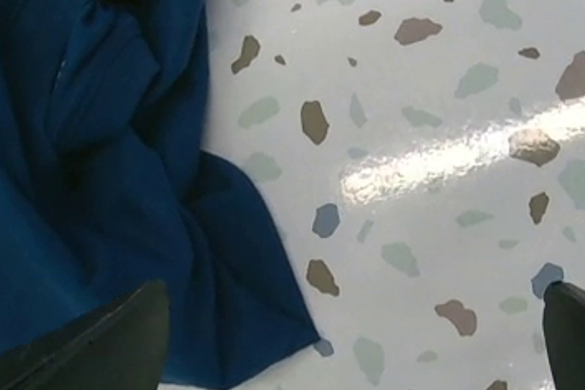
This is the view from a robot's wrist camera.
Estimate the camera's range to the blue cloth near (40,99). I need it in millimetres.
Answer: 247 millimeters.
Lateral offset direction of the blue cloth near (40,99) relative to the TCP: left or right?
Answer: Left.
